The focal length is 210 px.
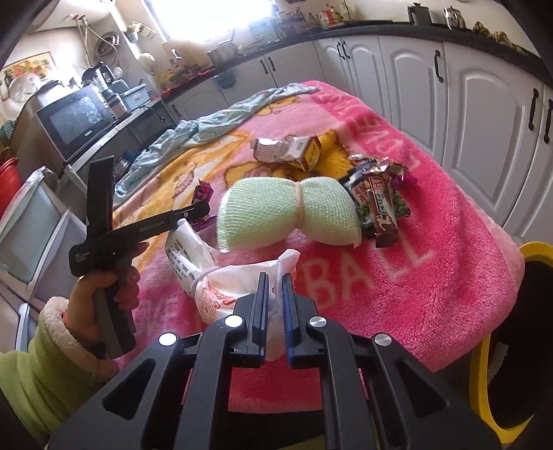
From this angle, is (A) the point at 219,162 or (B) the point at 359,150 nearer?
(B) the point at 359,150

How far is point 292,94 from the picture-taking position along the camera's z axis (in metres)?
0.539

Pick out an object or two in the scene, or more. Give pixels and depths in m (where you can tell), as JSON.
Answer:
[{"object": "flattened carton", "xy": [287, 149], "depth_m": 0.290}, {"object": "crumpled white plastic bag", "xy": [235, 280], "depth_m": 0.138}, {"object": "yellow-rimmed bin", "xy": [491, 363]}]

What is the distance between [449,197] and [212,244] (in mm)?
285

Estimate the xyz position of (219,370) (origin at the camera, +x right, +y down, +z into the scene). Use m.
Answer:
(-0.017, 0.044, 0.054)

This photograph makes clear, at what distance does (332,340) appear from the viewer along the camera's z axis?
0.222 feet

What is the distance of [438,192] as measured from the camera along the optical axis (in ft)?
0.588

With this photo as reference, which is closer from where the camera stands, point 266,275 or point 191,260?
point 266,275

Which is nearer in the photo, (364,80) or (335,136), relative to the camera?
(335,136)

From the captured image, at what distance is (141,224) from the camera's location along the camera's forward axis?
17.0cm

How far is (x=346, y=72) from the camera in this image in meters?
1.075

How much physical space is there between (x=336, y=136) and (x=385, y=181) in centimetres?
15.5

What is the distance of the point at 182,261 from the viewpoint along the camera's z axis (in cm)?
17.1

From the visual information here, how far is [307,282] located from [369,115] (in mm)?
310

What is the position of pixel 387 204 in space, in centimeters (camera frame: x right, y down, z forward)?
(10.5, -2.2, 17.8)

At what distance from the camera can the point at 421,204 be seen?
0.608 feet

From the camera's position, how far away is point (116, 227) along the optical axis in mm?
438

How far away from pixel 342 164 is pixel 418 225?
0.135 meters
